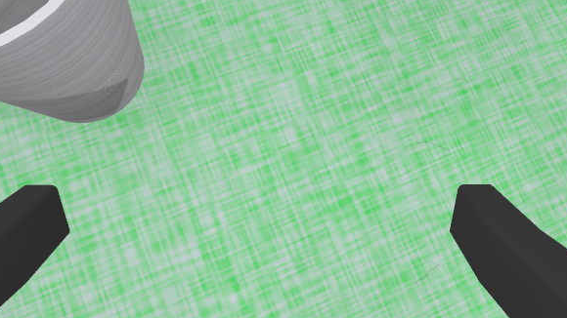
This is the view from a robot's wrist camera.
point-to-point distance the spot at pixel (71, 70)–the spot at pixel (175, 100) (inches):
3
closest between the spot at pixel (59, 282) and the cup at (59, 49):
cup at (59, 49)
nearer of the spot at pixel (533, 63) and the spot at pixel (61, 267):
spot at pixel (61, 267)
